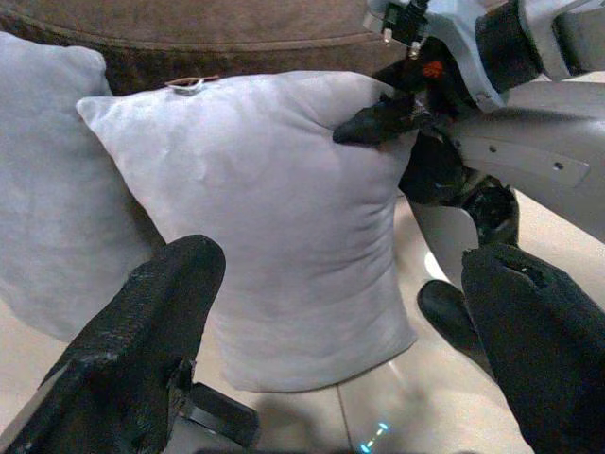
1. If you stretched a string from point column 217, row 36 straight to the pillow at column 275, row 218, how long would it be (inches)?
That's roughly 6.4in.
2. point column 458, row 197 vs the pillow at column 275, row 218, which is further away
Point column 458, row 197 sits farther back.
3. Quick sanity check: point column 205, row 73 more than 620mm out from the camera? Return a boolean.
False
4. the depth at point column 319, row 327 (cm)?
Close to 43.3cm.
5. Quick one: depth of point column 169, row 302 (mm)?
Around 70mm.
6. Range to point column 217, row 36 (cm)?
I'd estimate 32.7cm.
